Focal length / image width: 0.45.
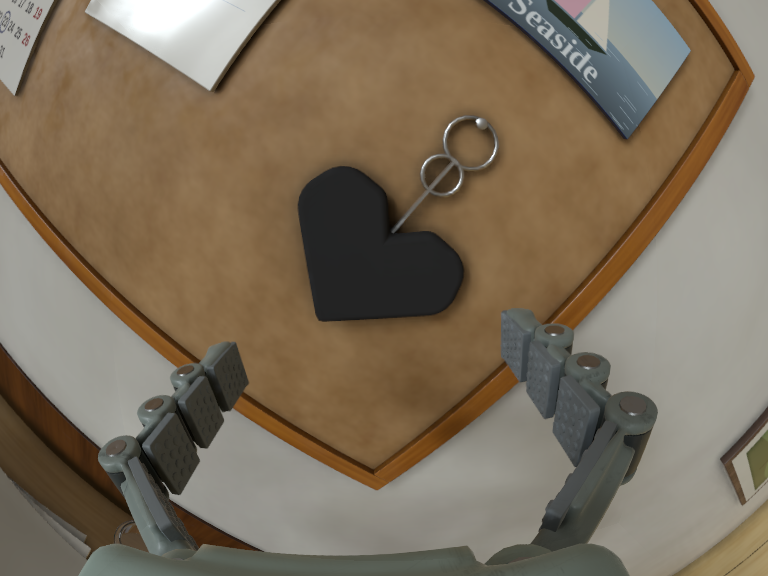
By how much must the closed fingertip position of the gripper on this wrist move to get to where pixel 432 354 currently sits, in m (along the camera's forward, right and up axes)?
(0.101, 0.042, -0.021)

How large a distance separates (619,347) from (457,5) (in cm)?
29.0

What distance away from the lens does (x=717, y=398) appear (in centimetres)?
27.4

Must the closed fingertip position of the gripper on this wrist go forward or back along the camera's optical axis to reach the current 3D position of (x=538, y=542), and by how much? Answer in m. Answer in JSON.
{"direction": "back", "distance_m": 0.098}

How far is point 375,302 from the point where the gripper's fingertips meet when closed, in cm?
7.2

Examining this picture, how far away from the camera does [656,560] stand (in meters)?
0.470

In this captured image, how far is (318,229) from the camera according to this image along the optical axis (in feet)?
0.662

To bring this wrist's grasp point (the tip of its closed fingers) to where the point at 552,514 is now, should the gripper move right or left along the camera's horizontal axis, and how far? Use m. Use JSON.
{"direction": "right", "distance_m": 0.038}

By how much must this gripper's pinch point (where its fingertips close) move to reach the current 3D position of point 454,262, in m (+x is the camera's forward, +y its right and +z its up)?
(0.060, 0.050, 0.042)

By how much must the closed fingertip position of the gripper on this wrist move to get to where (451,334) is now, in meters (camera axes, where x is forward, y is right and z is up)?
(0.094, 0.055, -0.006)

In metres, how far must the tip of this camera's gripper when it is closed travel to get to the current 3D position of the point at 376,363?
0.110

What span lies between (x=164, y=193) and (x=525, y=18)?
0.884 ft

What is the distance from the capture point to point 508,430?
0.943ft

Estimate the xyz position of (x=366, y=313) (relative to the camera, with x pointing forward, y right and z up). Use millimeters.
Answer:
(219, -11, -16)

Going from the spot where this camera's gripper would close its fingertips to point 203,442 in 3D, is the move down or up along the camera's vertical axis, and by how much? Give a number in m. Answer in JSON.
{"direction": "down", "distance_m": 0.029}

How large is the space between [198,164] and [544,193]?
0.231 m

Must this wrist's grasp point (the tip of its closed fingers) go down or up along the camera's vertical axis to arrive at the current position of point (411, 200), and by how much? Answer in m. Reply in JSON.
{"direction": "up", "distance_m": 0.081}

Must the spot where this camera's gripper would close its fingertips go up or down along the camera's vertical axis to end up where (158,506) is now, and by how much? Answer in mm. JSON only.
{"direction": "down", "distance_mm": 23}

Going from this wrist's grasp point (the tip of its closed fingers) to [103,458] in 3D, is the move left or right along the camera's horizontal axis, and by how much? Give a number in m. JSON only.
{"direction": "left", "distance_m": 0.074}

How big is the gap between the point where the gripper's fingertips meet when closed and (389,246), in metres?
0.078
